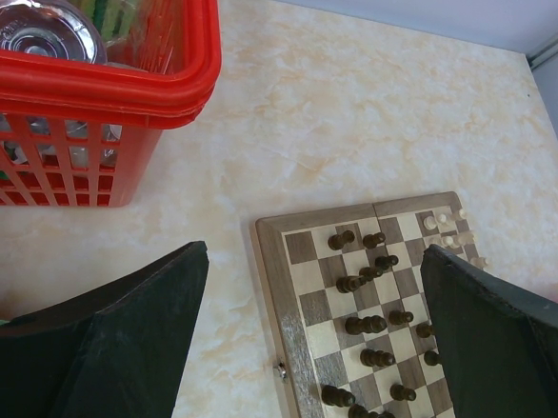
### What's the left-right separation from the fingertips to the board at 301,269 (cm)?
1.0 cm to the left to line up with the board at 301,269.

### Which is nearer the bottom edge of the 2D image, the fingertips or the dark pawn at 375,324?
The dark pawn at 375,324 is nearer the bottom of the 2D image than the fingertips.

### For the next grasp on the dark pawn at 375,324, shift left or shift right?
Should be right.

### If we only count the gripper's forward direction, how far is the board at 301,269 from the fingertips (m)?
Around 0.111 m to go.

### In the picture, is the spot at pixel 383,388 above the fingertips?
No.

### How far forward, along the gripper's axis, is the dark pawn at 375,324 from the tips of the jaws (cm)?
Something like 5.3 cm.

